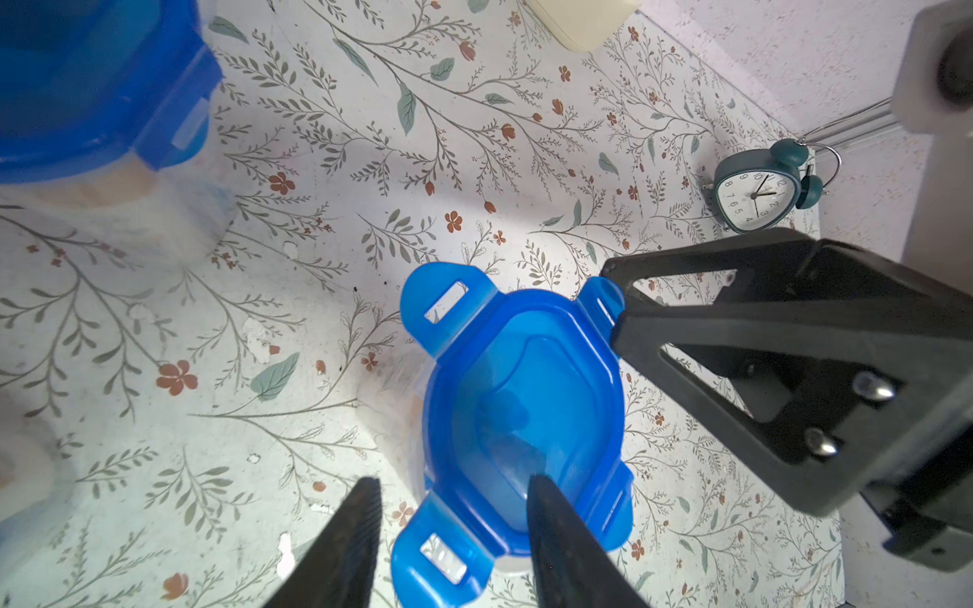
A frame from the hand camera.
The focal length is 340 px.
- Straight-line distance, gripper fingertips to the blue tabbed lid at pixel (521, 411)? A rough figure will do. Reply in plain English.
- The blue tabbed lid at pixel (521, 411) sits 3 cm from the gripper's fingertips.
